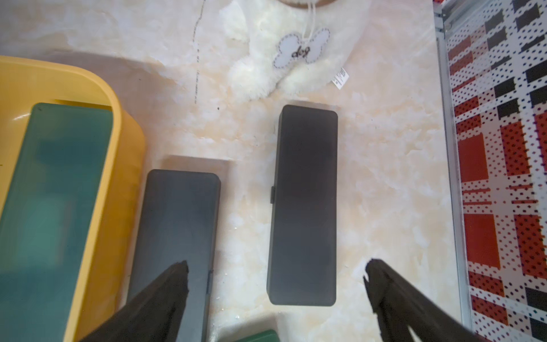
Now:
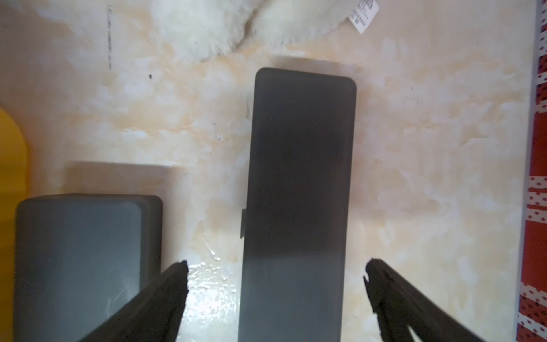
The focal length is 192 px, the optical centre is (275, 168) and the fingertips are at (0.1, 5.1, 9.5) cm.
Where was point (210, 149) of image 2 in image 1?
[251, 151]
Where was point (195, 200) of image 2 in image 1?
[241, 181]
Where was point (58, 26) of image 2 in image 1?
[168, 80]
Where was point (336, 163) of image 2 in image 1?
[328, 158]
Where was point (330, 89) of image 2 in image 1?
[324, 117]
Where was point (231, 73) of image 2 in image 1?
[264, 108]
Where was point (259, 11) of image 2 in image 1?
[284, 77]
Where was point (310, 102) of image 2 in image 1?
[312, 124]
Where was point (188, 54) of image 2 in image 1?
[243, 97]
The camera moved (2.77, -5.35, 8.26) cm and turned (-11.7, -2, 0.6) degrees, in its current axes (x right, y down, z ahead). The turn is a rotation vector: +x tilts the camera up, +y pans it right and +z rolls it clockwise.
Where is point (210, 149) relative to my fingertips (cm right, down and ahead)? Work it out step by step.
Match in image 1: (251, 151)
Lens distortion: small
Without the rotation = (251, 151) rotated by (11.7, 2, -0.6) degrees = (257, 111)
Parallax in x = 257 − 210 = 47 px
Pixels from centre = 257 − 275 = -18 px
Depth = (focal length × move right − pixels from centre × move ahead) / parallax = (192 × 2.77 − (-18) × 8.26) / 47 = (531.84 − (-148.68)) / 47 = 680.52 / 47 = 14.5 cm
Right of the camera = (x − centre x) × depth / focal length = (210 − 275) × 14.5 / 192 = -4.9 cm
Down from the camera = (y − centre y) × depth / focal length = (149 − 168) × 14.5 / 192 = -1.4 cm
From the fingertips = (right, down, depth) − fingertips = (-4.9, -1.4, 14.5) − (0.1, 5.1, 9.5) = (-5.0, -6.5, 5.0) cm
Between the fingers? no
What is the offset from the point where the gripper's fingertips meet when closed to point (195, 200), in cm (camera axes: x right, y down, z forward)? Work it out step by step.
Match in image 1: (241, 181)
Lens distortion: small
Without the rotation = (241, 181) rotated by (11.7, 2, -0.6) degrees = (248, 142)
Parallax in y = 142 − 200 = -58 px
Pixels from centre = 142 − 168 = -26 px
Depth = (focal length × move down − pixels from centre × move ahead) / parallax = (192 × (-5.35) − (-26) × 8.26) / (-58) = (-1027.2 − (-214.76)) / (-58) = -812.44 / (-58) = 14.0 cm
Right of the camera ≈ -5.9 cm
Down from the camera ≈ 2.2 cm
From the fingertips = (right, down, depth) − fingertips = (-5.9, 2.2, 14.0) − (0.1, 5.1, 9.5) = (-6.0, -2.9, 4.5) cm
Between the fingers? no
